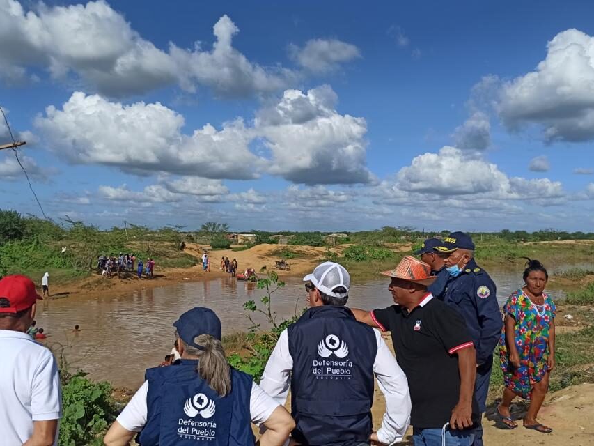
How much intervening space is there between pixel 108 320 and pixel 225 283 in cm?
1235

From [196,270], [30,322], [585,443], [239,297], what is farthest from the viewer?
[196,270]

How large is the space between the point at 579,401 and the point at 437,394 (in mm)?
3940

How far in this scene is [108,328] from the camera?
16.7m

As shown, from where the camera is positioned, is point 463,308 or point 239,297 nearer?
point 463,308

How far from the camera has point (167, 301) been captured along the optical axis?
2318 cm

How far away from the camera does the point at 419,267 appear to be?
3.25 metres

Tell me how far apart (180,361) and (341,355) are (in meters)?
0.86

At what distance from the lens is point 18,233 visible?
3276 cm

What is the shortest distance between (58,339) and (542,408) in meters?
13.9

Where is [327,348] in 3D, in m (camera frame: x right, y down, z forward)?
(0.16, 0.67, 2.65)

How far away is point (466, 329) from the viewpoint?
10.2ft

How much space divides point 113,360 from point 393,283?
11.2 metres

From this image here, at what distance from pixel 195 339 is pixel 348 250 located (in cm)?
4157

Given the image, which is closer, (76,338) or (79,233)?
(76,338)

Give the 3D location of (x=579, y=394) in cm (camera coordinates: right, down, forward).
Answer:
(351, 213, 630)

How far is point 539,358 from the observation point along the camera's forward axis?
5.16 metres

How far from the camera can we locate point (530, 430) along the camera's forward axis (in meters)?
5.37

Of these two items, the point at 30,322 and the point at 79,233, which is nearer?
the point at 30,322

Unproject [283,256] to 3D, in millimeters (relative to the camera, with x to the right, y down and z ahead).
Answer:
(-1209, 2832, 42267)

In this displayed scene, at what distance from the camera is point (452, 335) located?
10.1ft

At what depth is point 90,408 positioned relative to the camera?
577cm

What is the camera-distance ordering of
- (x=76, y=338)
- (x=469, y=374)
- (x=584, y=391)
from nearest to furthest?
(x=469, y=374)
(x=584, y=391)
(x=76, y=338)
